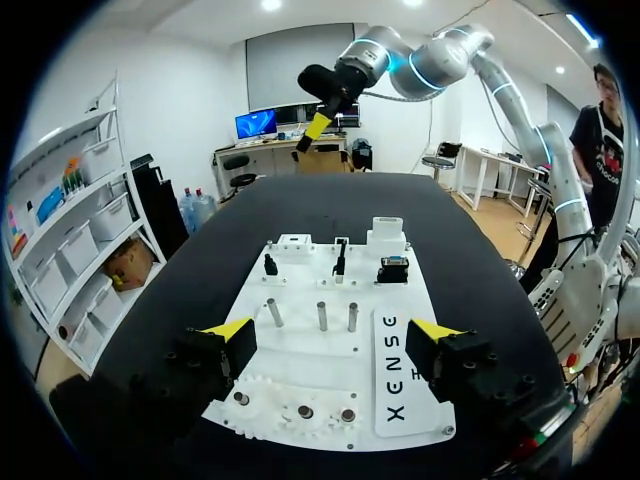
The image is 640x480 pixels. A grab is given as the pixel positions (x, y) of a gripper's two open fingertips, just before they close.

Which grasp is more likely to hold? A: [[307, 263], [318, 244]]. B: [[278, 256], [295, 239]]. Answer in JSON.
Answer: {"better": "B", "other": "slips"}

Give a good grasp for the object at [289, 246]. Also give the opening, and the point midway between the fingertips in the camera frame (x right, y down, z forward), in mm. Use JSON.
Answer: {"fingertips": [[268, 251], [320, 251]], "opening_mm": 87, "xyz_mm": [-59, 12, 337]}

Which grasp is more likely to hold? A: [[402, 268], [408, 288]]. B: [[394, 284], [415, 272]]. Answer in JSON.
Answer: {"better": "A", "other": "slips"}

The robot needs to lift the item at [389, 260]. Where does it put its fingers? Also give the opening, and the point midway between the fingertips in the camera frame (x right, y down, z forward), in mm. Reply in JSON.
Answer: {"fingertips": [[362, 278], [418, 274]], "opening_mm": 77, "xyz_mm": [80, 42, 265]}

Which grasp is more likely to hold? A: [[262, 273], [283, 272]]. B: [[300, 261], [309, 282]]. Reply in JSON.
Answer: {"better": "A", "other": "misses"}

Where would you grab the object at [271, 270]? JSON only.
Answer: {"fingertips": [[261, 272], [284, 272]]}

